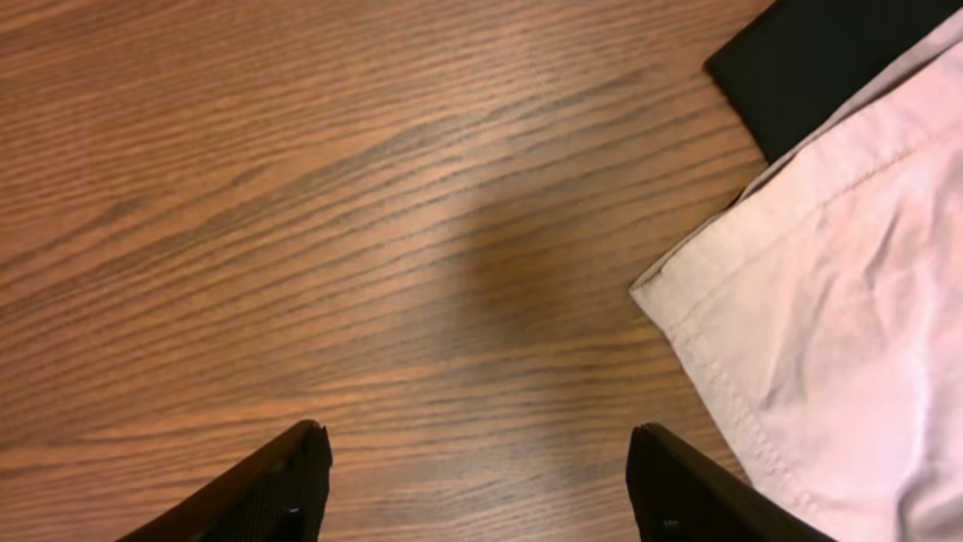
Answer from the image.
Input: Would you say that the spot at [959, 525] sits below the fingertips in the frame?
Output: yes
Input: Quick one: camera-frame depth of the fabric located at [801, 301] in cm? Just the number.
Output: 23.5
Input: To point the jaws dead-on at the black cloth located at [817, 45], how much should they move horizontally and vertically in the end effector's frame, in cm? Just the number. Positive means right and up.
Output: [15.1, 7.2]
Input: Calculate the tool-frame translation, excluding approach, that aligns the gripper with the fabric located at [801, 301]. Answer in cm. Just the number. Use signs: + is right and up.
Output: [15.7, -4.1]
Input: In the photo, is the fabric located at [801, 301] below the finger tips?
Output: no
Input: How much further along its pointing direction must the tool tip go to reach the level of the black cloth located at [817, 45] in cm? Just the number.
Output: 16.8
